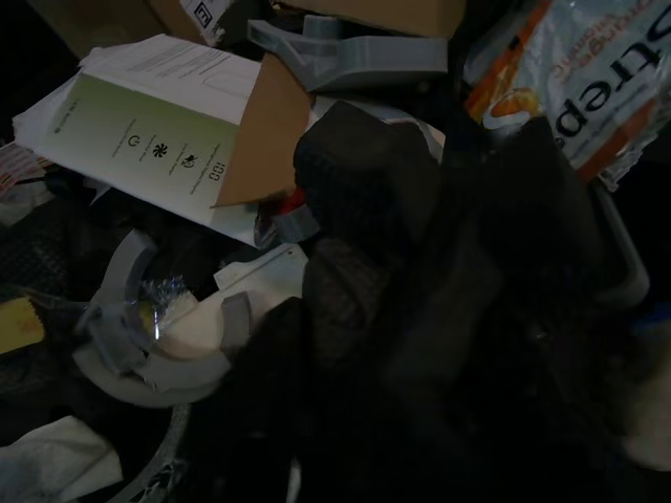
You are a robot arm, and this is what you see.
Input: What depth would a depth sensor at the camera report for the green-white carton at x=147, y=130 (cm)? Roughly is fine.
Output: Roughly 20 centimeters.
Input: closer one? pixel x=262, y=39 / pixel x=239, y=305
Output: Should be pixel x=239, y=305.
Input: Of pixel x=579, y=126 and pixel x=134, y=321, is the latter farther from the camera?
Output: yes
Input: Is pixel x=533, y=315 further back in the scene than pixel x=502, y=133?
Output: no
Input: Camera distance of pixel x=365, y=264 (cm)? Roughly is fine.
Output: About 9 centimeters from the camera.
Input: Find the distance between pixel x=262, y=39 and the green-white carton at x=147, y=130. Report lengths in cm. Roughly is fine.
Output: 8 centimeters
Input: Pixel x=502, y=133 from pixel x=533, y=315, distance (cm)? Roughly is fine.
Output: roughly 12 centimeters
